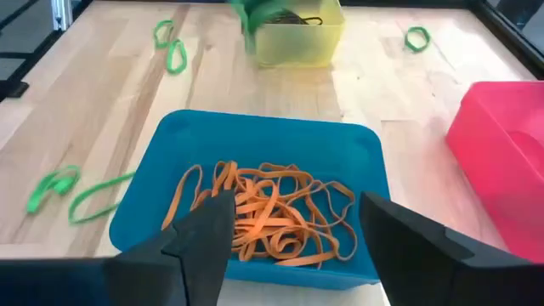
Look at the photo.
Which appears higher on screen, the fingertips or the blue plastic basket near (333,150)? the blue plastic basket near (333,150)
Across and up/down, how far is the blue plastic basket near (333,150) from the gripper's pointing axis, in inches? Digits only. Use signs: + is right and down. 1.7, 1.2
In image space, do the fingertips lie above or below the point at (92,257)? above
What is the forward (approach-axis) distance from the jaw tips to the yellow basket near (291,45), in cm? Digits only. 29.6
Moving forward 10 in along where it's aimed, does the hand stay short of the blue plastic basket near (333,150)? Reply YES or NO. NO
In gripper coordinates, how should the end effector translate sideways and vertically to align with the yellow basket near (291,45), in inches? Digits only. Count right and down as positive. 0.5, -2.5
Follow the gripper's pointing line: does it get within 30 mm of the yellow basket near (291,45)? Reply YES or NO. NO
